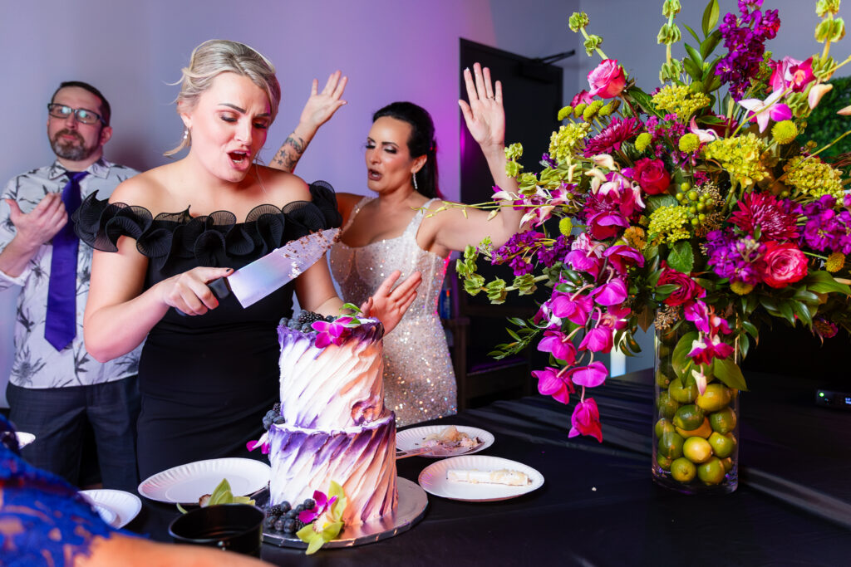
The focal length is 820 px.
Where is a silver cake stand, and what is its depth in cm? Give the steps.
Pixel: (370, 528)
Edge pixels: (264, 541), (426, 504)
Apparent span = sqrt((426 - 264)^2 + (541 - 504)^2) = 166 px
Real span: about 24.1 cm
Distance from the camera = focal length * real span / apparent span = 820 * 24.1 / 166 = 119.0 cm
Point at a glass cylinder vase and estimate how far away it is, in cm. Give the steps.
Pixel: (693, 421)
Edge pixels: (676, 327), (706, 492)
Apparent span = sqrt((706 - 676)^2 + (492 - 327)^2) = 168 px
Real span: about 26.8 cm
Distance from the camera = focal length * real span / apparent span = 820 * 26.8 / 168 = 130.8 cm
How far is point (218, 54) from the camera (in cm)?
173.9
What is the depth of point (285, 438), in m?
1.175
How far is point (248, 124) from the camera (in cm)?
173.2
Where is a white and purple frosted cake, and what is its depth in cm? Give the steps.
Pixel: (334, 422)
Edge pixels: (326, 341), (346, 525)
Apparent span = sqrt((346 - 326)^2 + (525 - 341)^2) = 185 px
Real span: about 26.6 cm
Distance from the camera = focal length * real span / apparent span = 820 * 26.6 / 185 = 117.9 cm
